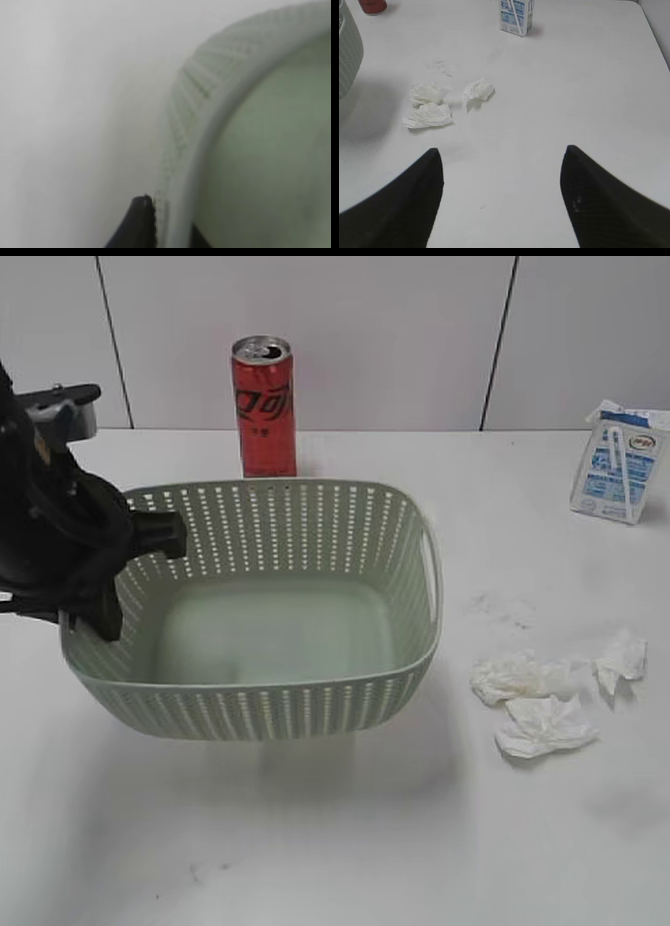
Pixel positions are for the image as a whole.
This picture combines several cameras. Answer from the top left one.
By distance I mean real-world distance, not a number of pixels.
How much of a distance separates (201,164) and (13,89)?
10.9 cm

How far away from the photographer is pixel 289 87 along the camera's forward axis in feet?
0.56

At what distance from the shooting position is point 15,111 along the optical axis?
0.651 feet

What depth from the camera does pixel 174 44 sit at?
0.694ft

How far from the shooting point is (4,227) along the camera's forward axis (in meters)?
0.21

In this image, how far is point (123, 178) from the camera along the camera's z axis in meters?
0.22

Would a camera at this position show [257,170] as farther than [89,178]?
No

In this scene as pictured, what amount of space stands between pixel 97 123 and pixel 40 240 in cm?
7.8

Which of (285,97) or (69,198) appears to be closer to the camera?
(285,97)

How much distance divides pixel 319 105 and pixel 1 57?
0.16m

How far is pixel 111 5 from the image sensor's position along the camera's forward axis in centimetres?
20.0

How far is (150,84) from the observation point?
8.38 inches

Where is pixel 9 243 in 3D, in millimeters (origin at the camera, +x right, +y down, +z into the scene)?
(-92, 70, 211)

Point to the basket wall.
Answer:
(208, 111)

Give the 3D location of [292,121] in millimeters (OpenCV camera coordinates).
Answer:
(58, -1, 172)

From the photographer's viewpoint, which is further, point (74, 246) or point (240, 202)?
point (74, 246)

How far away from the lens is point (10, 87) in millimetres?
196

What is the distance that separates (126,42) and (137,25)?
0.037 feet
